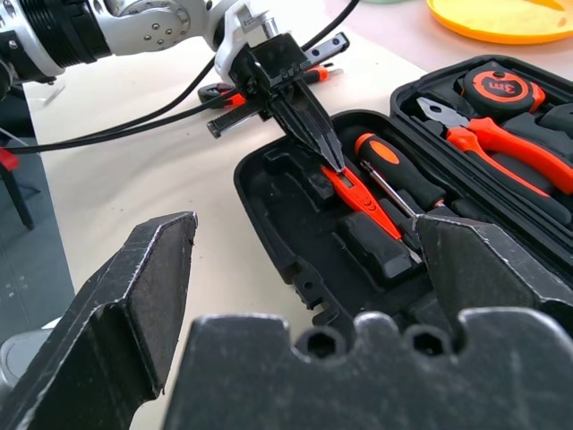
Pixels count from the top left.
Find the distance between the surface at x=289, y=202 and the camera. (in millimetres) Somewhere near 272 millimeters.
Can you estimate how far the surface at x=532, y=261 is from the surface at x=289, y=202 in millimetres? Looks like 211 millimeters.
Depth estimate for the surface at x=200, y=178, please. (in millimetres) About 309 millimeters.
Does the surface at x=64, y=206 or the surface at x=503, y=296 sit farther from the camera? That's the surface at x=64, y=206.
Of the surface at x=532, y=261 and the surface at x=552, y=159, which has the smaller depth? Looks like the surface at x=532, y=261.
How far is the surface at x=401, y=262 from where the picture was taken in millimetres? The camera is 217 millimeters from the surface at x=401, y=262.
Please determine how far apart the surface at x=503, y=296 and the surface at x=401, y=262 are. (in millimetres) Looks like 157 millimeters.
